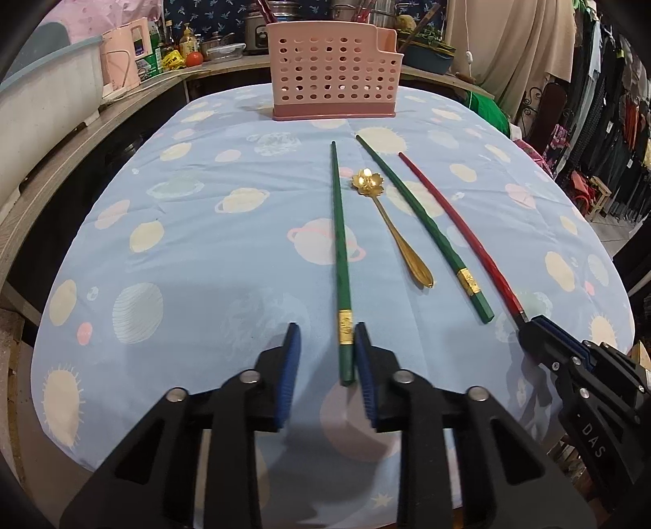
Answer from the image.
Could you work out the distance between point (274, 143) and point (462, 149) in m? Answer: 0.242 m
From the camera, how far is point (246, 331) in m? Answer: 0.128 m
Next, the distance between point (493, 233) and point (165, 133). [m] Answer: 0.460 m
